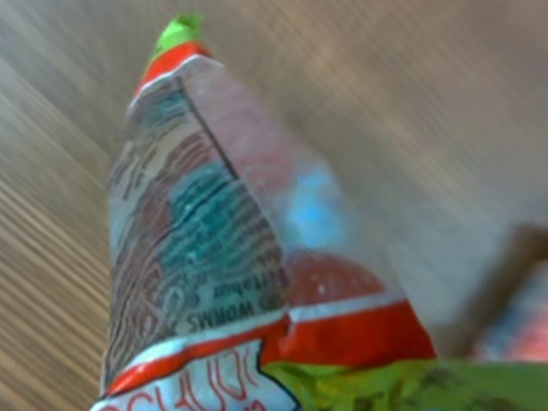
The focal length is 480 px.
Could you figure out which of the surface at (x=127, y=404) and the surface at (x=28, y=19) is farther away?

the surface at (x=28, y=19)

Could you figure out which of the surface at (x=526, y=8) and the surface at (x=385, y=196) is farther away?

the surface at (x=385, y=196)

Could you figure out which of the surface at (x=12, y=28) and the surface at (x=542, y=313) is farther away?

the surface at (x=542, y=313)

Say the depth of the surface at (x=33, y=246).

8.6 in

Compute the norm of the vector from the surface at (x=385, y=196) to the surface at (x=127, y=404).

6.2 in

